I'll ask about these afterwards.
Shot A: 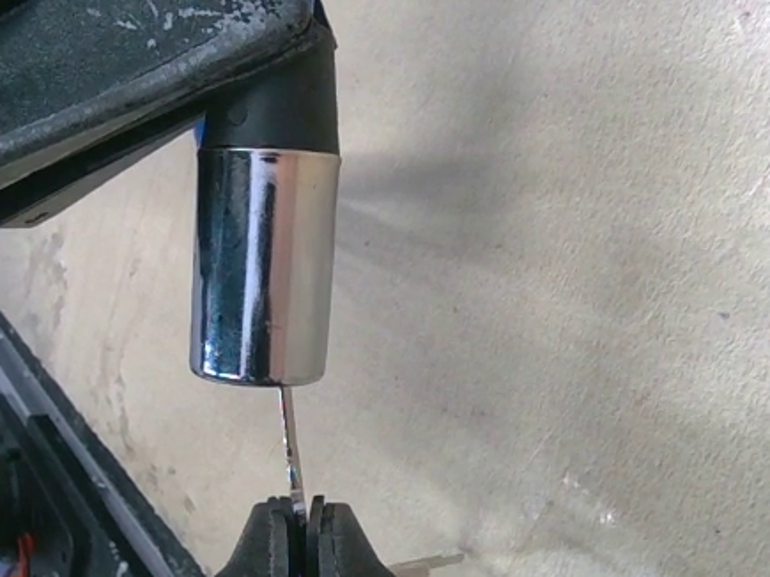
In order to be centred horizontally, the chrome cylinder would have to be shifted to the right.
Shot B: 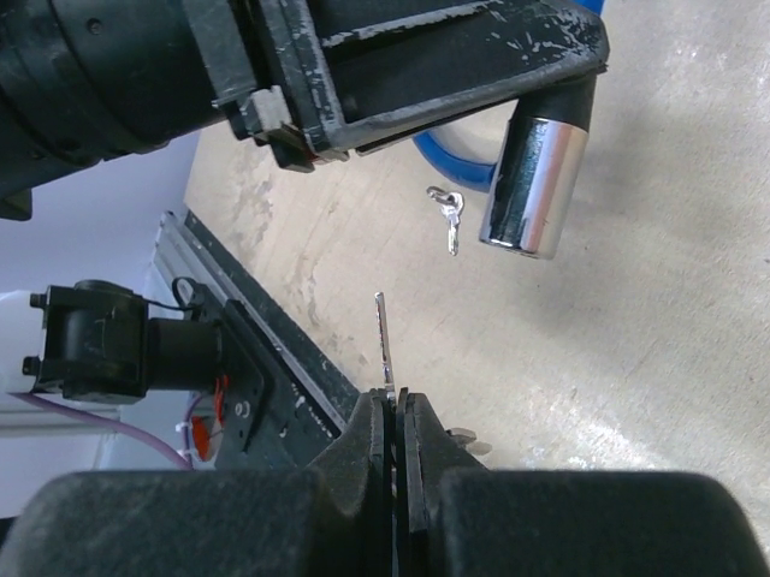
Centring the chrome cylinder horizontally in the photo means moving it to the left.
